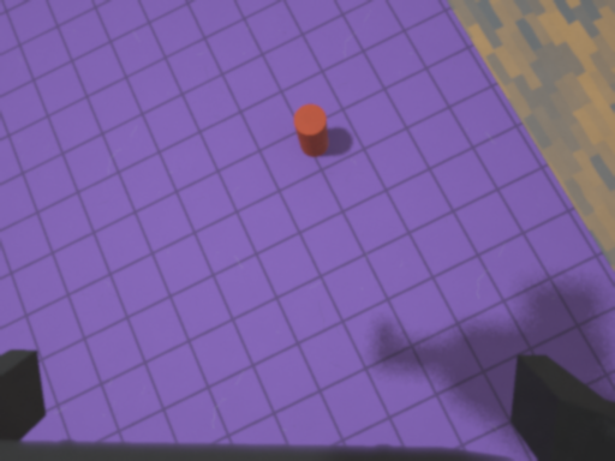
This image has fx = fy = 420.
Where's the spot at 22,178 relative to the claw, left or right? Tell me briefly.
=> Left, that's it.
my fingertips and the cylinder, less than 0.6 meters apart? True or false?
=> true
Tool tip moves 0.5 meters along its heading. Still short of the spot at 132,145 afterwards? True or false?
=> false
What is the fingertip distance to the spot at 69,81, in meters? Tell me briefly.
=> roughly 0.413 meters
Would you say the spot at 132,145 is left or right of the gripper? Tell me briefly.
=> left
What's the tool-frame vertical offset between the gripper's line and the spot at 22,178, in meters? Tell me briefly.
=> I'd say 0.026 meters up.
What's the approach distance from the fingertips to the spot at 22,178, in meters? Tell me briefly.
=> I'd say 0.294 meters.
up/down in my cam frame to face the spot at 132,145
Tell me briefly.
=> Move the hand up.
